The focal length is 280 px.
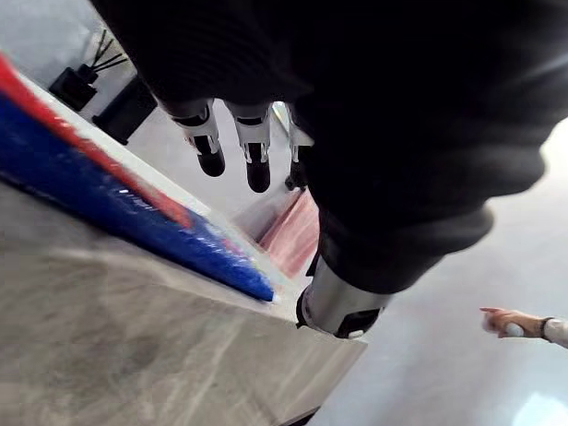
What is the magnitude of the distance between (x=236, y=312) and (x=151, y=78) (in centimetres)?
10.3

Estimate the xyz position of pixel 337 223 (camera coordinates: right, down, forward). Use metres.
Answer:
(0.013, 0.003, 0.067)

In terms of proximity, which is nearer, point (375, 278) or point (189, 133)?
point (375, 278)

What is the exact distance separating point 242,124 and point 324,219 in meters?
0.085

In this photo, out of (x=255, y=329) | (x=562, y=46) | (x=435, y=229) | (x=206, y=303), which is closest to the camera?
(x=562, y=46)

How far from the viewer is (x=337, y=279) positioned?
0.080 meters

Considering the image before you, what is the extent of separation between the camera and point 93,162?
9.3cm

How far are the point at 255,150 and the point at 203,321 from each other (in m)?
0.092

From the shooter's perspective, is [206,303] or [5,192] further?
[206,303]

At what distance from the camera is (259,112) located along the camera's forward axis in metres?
0.128

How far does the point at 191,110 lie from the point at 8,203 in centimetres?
5.8

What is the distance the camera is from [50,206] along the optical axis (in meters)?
0.084

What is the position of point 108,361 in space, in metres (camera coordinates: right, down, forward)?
(-0.059, 0.050, 0.095)

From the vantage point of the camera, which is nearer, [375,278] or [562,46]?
[562,46]

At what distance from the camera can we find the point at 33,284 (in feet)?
0.222

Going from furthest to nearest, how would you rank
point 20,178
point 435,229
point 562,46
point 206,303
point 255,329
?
1. point 255,329
2. point 206,303
3. point 20,178
4. point 435,229
5. point 562,46

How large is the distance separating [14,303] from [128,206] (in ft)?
0.139

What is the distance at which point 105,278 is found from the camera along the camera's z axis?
0.261ft

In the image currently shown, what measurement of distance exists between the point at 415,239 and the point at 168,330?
0.314 ft

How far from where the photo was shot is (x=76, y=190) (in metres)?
0.089

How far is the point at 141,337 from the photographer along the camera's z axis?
0.100 m

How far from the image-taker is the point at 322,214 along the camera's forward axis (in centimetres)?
7.3

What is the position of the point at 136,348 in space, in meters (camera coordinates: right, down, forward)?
(-0.053, 0.048, 0.101)
